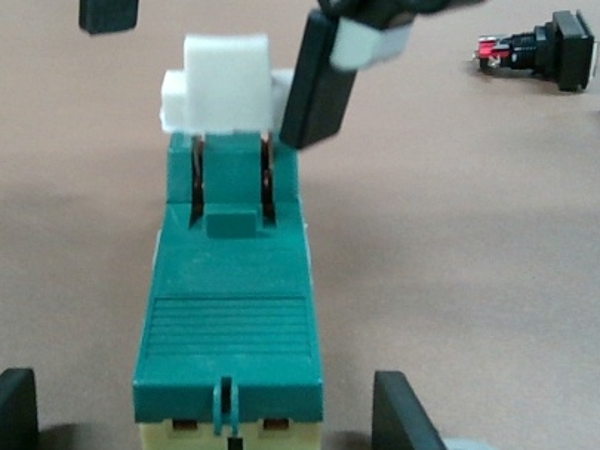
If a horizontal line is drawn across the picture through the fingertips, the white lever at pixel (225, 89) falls above it.
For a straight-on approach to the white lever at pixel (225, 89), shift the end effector 0.5 centimetres right and 9.1 centimetres up.
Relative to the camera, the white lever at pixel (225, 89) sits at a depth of 17.6 centimetres.
